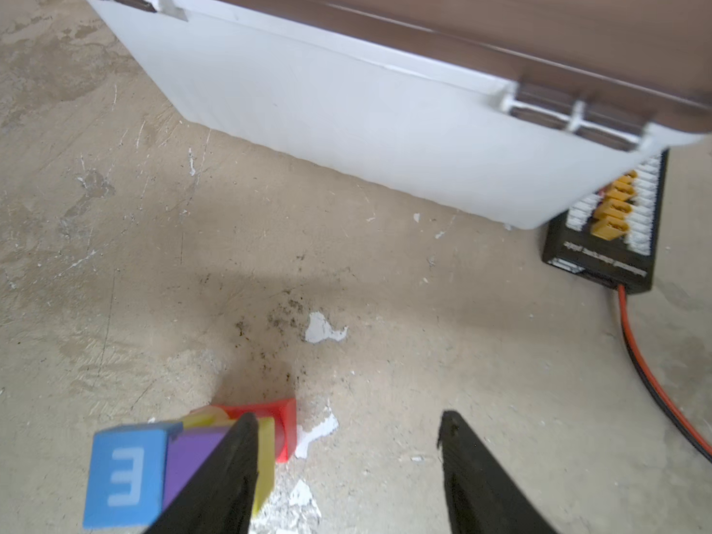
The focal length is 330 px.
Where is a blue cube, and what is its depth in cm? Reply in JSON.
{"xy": [128, 449], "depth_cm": 12.5}
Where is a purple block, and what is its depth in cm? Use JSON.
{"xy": [192, 445], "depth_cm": 12.5}
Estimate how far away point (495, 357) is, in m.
0.230
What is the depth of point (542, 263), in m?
0.247
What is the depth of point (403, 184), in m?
0.242
